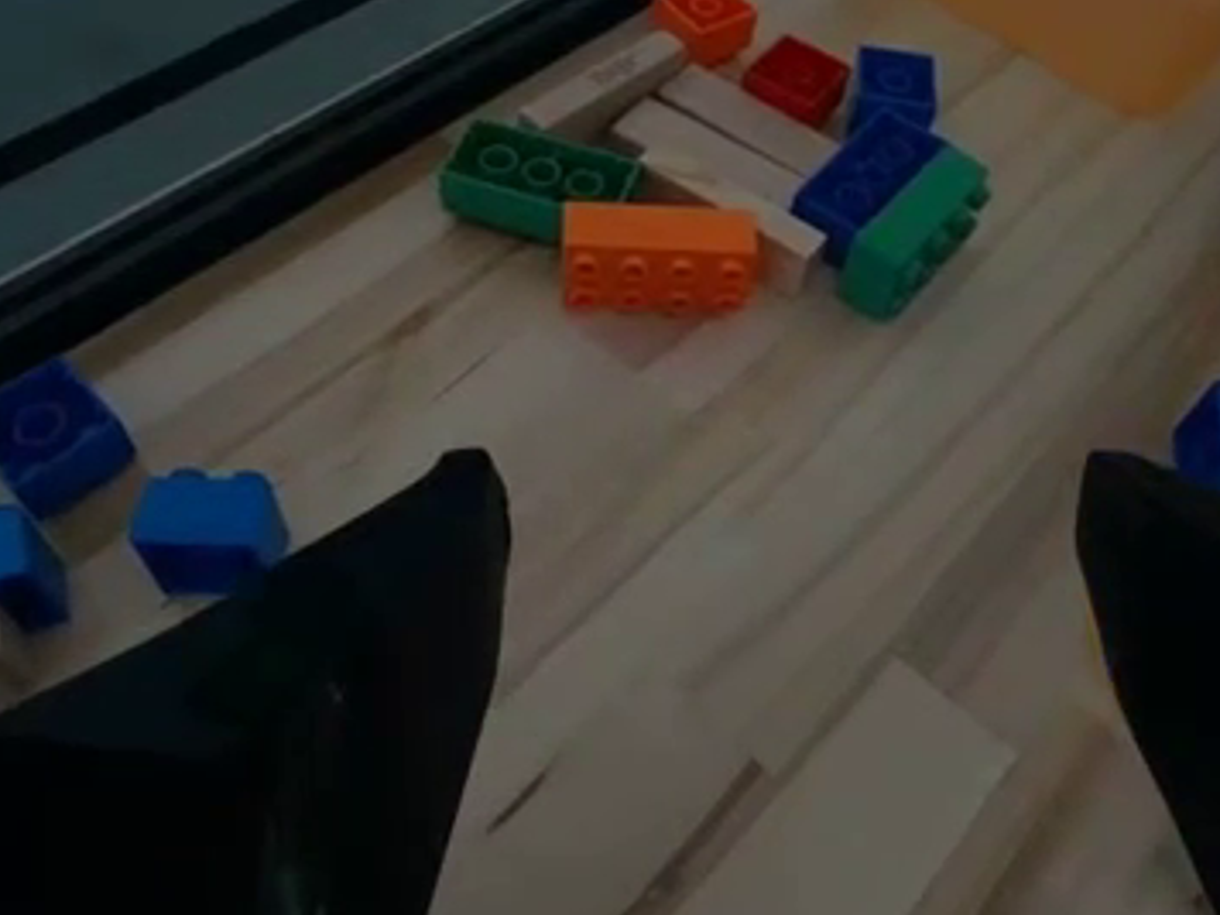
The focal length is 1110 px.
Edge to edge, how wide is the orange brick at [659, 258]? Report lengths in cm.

about 3.5 centimetres

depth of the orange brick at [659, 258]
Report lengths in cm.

about 36.6 centimetres

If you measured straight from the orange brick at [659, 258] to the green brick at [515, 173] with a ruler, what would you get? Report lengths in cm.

about 6.8 centimetres

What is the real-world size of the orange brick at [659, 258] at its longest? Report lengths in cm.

about 6.4 centimetres

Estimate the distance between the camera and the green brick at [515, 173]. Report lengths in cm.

about 39.4 centimetres

